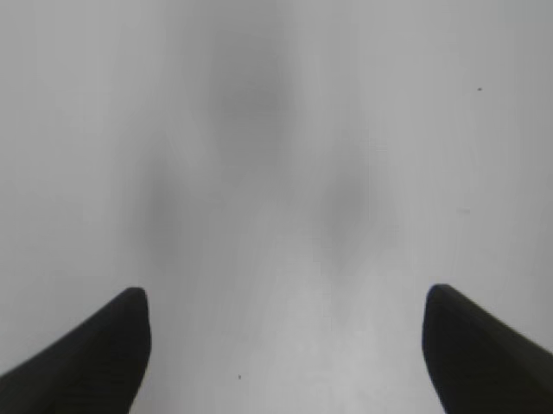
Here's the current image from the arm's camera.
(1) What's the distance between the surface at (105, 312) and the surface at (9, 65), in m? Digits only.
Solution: 0.252
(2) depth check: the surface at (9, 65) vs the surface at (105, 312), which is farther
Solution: surface at (9, 65)
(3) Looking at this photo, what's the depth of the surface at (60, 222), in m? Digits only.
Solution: 0.271
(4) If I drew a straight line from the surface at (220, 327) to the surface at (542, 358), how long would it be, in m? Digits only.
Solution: 0.202
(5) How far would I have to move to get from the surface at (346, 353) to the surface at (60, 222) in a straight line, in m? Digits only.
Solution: 0.194
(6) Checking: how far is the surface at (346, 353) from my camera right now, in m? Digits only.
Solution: 0.250
